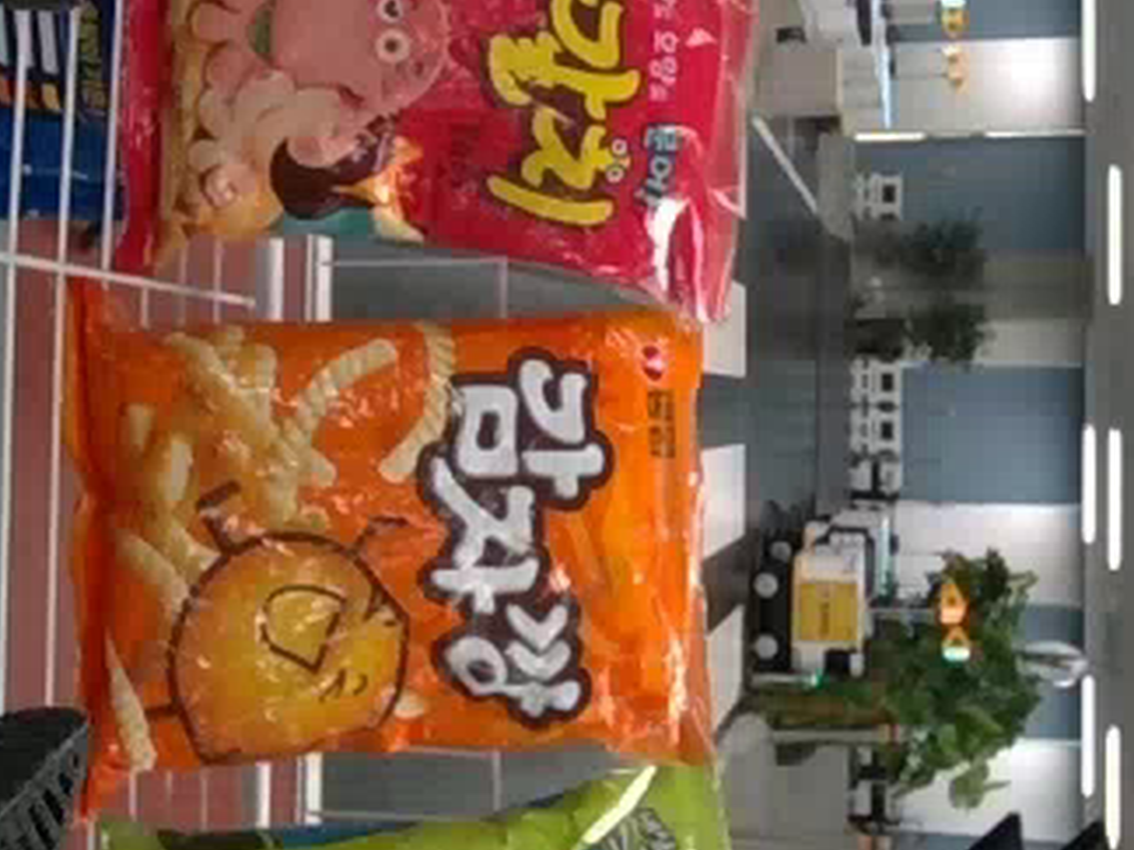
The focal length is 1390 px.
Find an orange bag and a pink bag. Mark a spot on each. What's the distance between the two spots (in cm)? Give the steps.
Orange bag: pixel (393, 540), depth: about 43.8 cm
Pink bag: pixel (446, 64), depth: about 44.5 cm
Gap across the image: about 15.4 cm
Depth gap = 44.5 - 43.8 = 0.7 cm
Straight-line distance = sqrt(gap across the image^2 + depth gap^2) = sqrt(15.4^2 + 0.7^2) = 15.4 cm
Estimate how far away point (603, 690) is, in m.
0.471
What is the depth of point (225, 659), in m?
0.417
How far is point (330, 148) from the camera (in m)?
0.444
